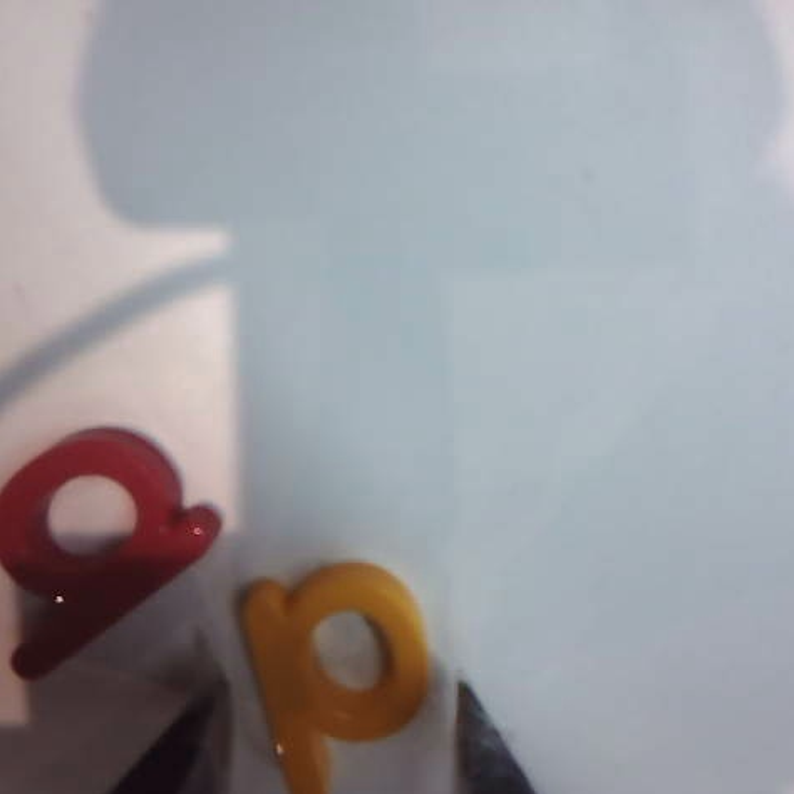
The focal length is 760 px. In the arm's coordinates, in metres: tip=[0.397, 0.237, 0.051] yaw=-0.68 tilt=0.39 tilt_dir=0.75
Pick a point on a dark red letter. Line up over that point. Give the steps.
Dark red letter: pixel (99, 535)
Going straight down, the gripper lands at: (342, 660)
Gap right in the image ≈ -0.031 m
Gap up in the image ≈ 0.018 m
Image right, in the arm's axes = (cos(yaw), sin(yaw)) = (cos(-0.68), sin(-0.68)) = (0.778, -0.629)
Image up, in the arm's axes = (-sin(yaw), cos(yaw)) = (0.629, 0.778)
Move = gap right * image right + gap up * image up = -0.031 * (0.778, -0.629) + 0.018 * (0.629, 0.778) = (-0.013, 0.034) m
New position = tip + move = (0.397, 0.237) + (-0.013, 0.034) = (0.384, 0.271) m
Distance to move = sqrt((-0.013)^2 + 0.034^2) = 0.036 m
Lined up before the move (within 0.02 m)? 0.036 >= 0.02, so no
